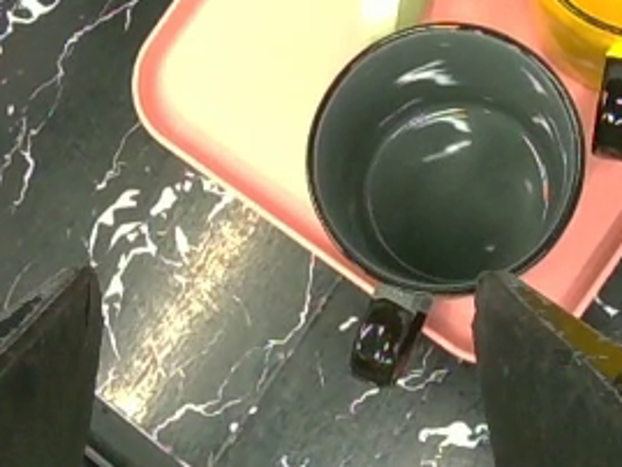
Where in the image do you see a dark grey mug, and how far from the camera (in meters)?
(449, 165), 0.364 meters

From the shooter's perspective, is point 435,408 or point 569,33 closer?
point 569,33

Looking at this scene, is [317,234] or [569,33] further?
[317,234]

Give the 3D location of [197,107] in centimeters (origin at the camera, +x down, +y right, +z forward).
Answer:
(-5.7, -5.1, 40.6)

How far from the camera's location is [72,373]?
5.20 inches

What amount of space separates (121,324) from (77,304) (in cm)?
27.7

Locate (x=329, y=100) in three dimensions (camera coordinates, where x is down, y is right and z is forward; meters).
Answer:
(-0.045, 0.006, 0.302)

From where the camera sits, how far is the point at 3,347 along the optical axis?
109mm

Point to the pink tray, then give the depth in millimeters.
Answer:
[241, 49], 404 millimeters

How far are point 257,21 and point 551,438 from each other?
32.4cm

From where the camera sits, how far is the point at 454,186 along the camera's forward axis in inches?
14.40

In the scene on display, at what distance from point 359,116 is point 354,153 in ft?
0.052

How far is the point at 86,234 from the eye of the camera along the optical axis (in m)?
0.414

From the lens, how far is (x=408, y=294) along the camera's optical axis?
298 mm

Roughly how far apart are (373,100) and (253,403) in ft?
0.472

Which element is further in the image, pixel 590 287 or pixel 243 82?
pixel 243 82

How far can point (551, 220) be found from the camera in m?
0.291

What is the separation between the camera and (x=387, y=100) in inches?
13.03

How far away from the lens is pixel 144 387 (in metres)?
0.401
